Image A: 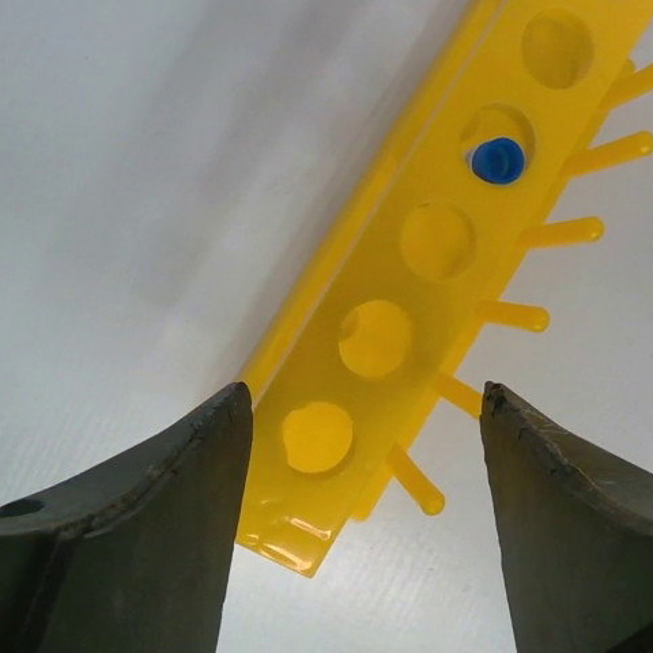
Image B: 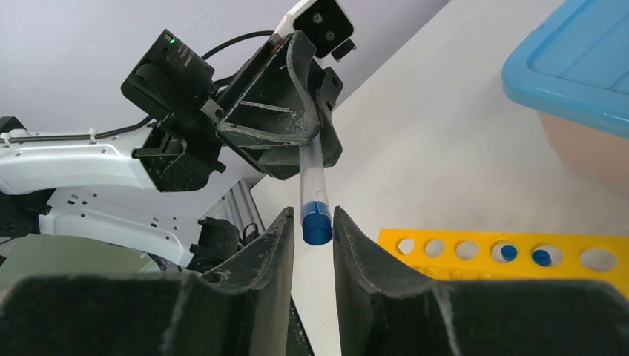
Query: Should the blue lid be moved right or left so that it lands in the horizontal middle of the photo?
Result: left
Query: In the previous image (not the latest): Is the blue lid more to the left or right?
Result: right
